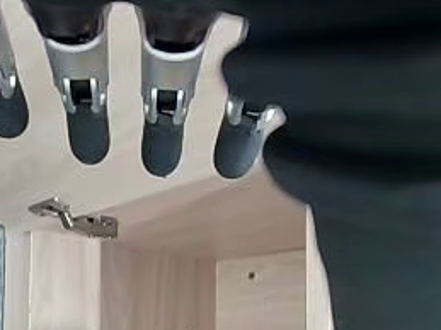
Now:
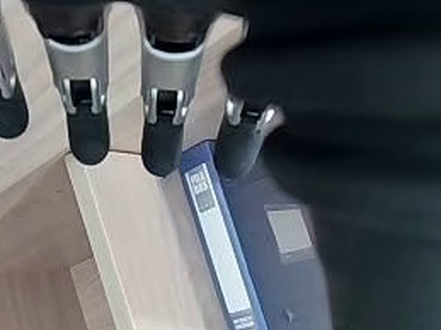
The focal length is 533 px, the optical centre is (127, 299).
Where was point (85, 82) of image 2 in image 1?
on the gripper
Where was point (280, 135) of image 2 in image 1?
on the gripper
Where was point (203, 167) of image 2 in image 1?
hidden
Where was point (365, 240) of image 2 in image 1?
on the gripper
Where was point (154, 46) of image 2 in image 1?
on the gripper
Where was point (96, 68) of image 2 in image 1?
on the gripper
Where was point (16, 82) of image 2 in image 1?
on the gripper
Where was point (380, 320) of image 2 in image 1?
on the gripper
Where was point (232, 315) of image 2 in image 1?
out of view
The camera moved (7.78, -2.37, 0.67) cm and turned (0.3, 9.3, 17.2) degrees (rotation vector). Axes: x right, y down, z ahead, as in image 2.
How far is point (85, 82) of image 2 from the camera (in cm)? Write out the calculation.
Match in image 1: it moves with the camera, so can't triangulate
Estimated depth ≈ 14.7 cm
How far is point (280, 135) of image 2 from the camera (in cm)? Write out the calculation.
Match in image 1: it moves with the camera, so can't triangulate
Estimated depth ≈ 7.5 cm
